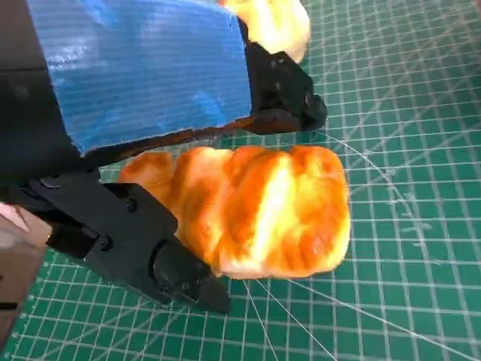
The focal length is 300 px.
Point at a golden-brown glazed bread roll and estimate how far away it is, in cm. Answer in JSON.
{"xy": [261, 212], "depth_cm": 10.9}
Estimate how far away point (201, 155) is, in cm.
13.3
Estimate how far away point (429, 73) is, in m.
0.175
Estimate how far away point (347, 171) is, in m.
0.158
